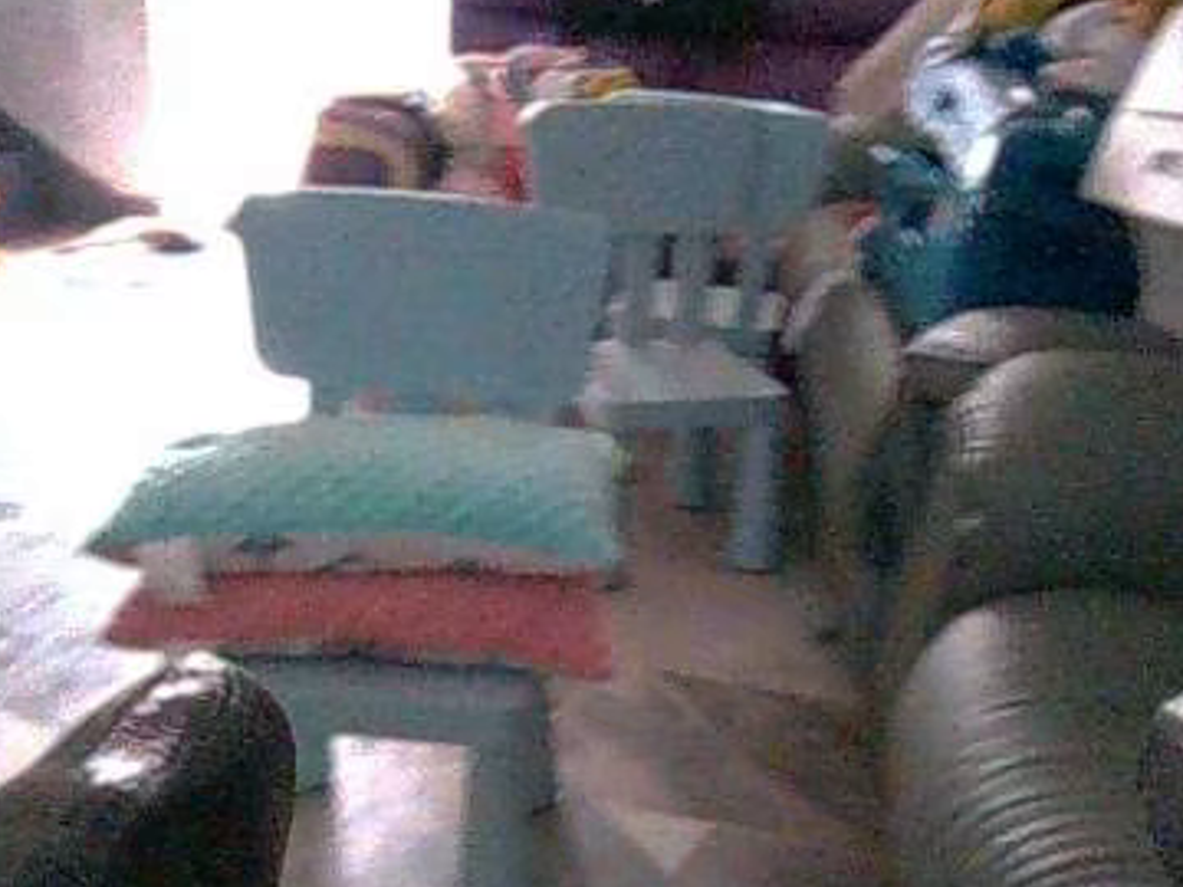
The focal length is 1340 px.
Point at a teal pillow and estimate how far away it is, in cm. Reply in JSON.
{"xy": [389, 491], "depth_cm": 112.4}
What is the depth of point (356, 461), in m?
1.144
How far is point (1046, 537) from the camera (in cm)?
100.3
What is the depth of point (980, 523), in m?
1.026
